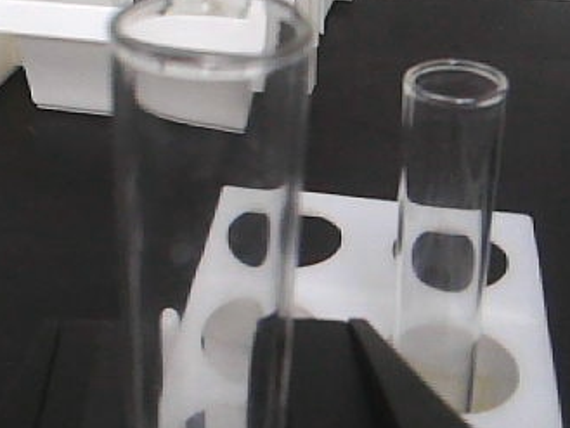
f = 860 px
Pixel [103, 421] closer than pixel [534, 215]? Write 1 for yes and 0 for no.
1

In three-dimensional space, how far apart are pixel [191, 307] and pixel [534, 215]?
Roughly 297 millimetres

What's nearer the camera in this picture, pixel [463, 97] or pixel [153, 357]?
Pixel [153, 357]

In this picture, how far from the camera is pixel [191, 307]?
Roughly 92 millimetres

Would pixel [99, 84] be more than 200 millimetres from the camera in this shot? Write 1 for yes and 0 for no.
1

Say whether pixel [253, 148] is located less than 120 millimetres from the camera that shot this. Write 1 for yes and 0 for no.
1

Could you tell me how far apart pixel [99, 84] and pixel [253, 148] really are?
Roughly 350 millimetres

